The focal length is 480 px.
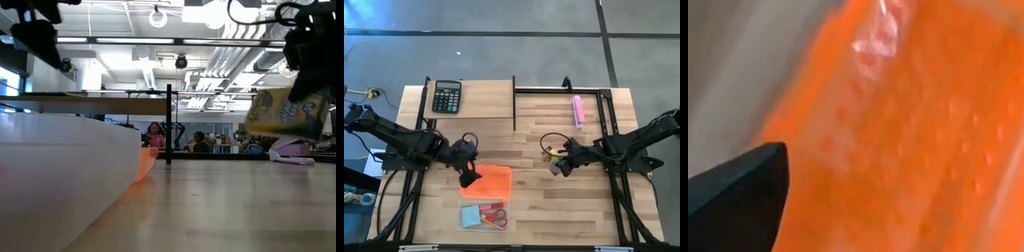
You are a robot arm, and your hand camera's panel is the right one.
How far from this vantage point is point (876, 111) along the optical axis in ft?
0.87

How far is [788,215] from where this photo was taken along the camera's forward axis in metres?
0.25

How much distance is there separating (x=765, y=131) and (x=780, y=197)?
0.15 metres

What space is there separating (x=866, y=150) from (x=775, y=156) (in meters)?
0.16

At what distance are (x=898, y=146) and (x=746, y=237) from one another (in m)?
0.18

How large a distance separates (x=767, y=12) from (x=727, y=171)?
0.18 metres

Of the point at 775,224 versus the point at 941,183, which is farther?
the point at 941,183

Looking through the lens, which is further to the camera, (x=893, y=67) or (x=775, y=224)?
(x=893, y=67)

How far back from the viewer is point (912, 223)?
0.26m

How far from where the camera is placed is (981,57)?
0.28 meters

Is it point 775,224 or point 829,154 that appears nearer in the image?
point 775,224

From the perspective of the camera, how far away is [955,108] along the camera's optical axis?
10.64 inches

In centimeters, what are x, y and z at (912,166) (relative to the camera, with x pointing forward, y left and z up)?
(26.5, -3.1, -2.2)

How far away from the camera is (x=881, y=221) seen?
25.9 cm

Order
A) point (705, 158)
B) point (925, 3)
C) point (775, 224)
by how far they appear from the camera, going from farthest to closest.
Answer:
point (925, 3)
point (705, 158)
point (775, 224)

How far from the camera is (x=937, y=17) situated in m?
0.28

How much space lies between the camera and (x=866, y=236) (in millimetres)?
258

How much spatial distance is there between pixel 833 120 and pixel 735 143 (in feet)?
0.16

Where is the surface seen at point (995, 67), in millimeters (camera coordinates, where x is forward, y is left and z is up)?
(277, -83, 35)

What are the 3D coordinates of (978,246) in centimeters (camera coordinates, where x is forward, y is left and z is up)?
(26.4, -6.8, -6.7)

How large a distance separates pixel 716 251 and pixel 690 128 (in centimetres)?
18.0

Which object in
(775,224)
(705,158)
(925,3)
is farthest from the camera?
(925,3)

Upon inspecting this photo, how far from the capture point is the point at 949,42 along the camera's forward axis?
27.4 cm
